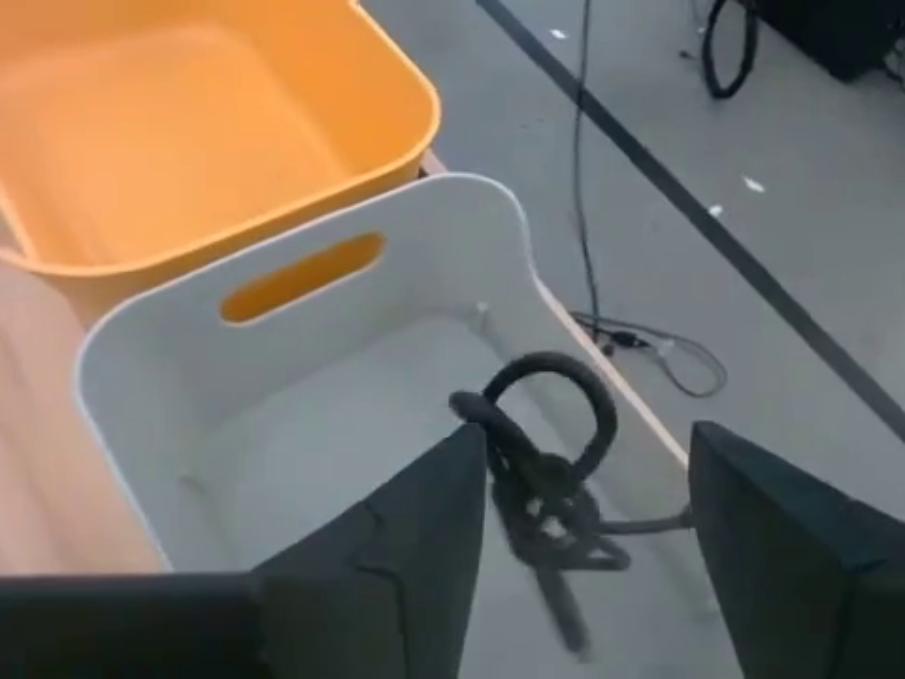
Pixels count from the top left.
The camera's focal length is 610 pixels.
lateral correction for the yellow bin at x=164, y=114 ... Left.
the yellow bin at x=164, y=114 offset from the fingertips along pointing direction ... 0.211 m.
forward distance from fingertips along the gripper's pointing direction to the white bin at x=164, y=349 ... 0.070 m.
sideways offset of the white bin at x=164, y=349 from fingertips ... 0.120 m left.
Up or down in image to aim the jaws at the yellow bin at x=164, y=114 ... Up.
